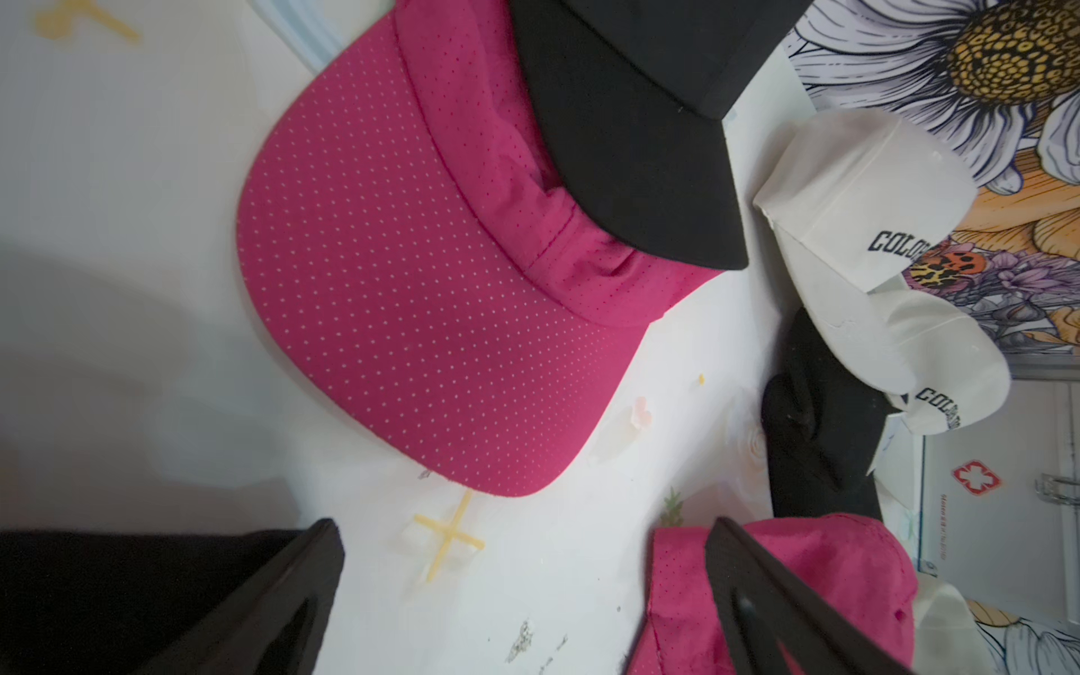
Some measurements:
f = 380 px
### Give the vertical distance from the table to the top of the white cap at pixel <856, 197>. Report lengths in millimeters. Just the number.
93

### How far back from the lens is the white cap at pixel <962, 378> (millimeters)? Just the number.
388

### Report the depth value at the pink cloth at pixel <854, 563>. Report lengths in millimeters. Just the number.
185

